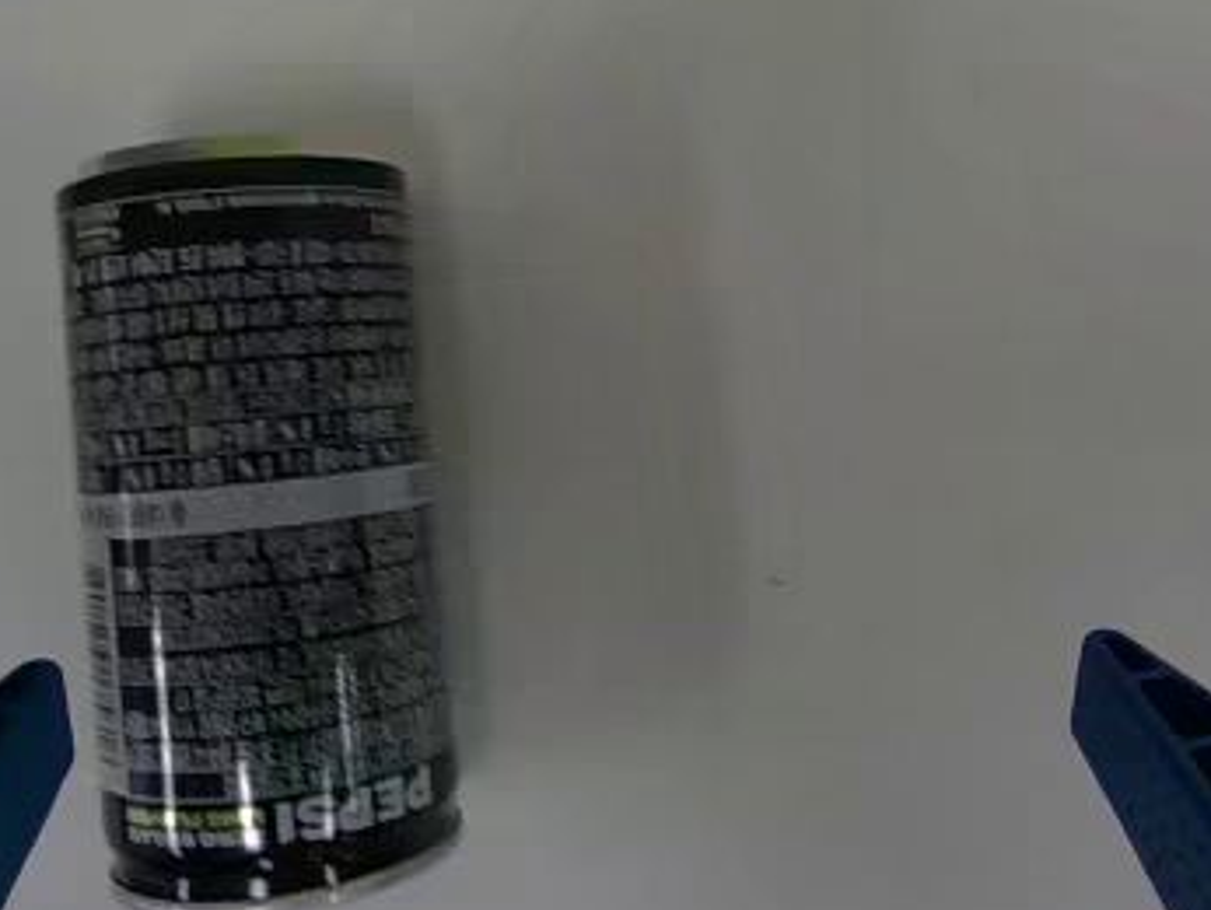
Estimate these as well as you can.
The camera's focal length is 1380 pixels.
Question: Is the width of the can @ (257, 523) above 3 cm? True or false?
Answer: True.

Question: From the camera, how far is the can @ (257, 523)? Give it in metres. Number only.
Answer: 0.18

